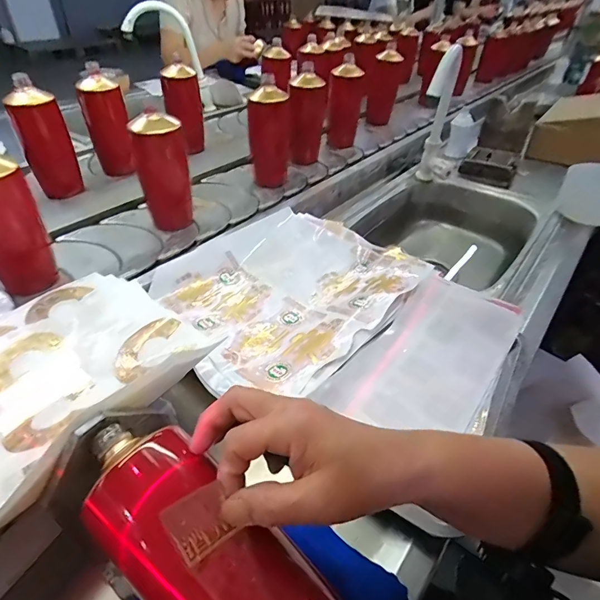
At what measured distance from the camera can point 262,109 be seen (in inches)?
30.10

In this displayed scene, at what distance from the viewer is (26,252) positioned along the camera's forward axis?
1.758 feet

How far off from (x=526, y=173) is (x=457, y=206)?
0.726 ft

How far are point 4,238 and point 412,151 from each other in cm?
99.6

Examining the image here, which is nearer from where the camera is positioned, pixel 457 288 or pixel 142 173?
pixel 457 288

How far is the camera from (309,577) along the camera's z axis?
249 millimetres

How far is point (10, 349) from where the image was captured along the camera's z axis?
43.2cm

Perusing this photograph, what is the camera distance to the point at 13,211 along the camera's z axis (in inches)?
19.66

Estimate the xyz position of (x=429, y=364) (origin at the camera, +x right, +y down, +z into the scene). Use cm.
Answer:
(16.1, 8.0, 49.4)

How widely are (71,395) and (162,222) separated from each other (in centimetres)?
37.0

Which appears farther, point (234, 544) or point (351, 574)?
point (351, 574)

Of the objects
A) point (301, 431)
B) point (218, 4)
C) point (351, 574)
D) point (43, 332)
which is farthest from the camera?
point (218, 4)

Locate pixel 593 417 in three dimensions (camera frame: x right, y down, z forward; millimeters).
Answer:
(666, 266, 897)

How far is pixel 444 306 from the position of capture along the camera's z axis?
54.6 centimetres

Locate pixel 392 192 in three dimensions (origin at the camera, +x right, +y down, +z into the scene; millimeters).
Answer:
(239, -278, 1024)

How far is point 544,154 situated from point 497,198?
1.619 feet

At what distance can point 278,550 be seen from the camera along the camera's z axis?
0.251 meters

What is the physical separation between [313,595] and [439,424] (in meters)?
0.243

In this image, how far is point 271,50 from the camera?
3.603ft

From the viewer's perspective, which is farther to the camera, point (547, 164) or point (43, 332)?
point (547, 164)

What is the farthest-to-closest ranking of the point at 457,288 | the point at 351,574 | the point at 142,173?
the point at 142,173 → the point at 457,288 → the point at 351,574

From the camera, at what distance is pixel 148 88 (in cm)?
149.4

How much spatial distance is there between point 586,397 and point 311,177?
816 mm
